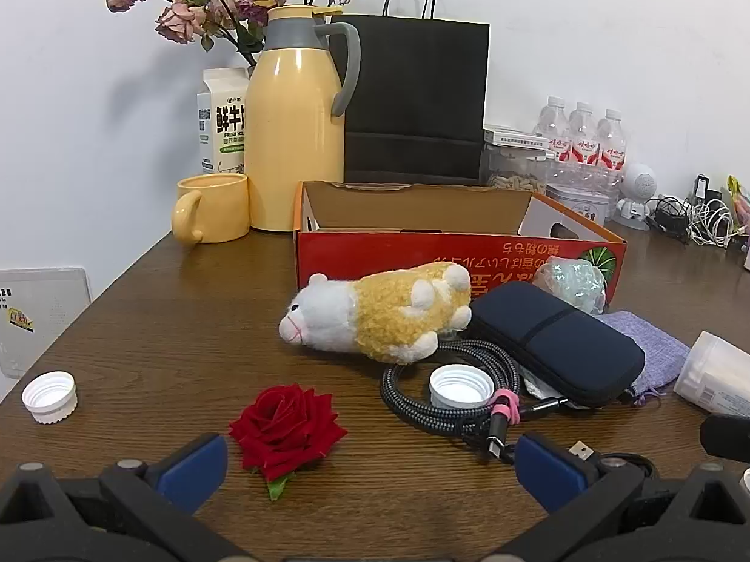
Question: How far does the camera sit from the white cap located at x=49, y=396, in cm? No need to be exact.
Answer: about 24 centimeters

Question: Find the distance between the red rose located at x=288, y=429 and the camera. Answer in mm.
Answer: about 221 millimeters

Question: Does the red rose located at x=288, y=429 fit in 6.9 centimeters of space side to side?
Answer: yes

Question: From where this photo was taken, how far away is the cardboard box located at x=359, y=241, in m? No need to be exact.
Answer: about 0.37 meters

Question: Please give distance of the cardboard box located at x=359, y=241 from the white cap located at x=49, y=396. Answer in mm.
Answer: about 267 millimeters

